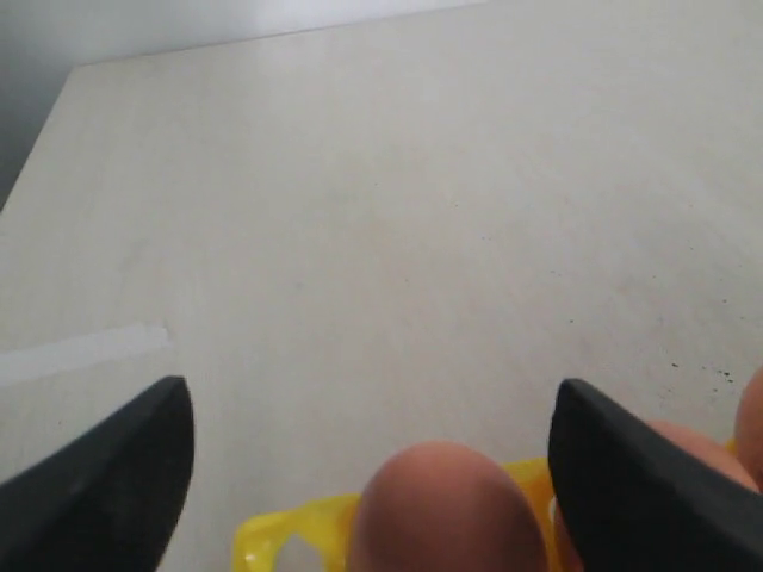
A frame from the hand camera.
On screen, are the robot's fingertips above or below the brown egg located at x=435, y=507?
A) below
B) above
B
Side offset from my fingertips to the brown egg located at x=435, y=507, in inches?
Right: 0.4 inches
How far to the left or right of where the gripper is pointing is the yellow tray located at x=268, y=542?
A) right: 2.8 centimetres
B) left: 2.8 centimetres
B
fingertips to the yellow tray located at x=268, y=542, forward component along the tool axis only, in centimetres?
1.6 centimetres
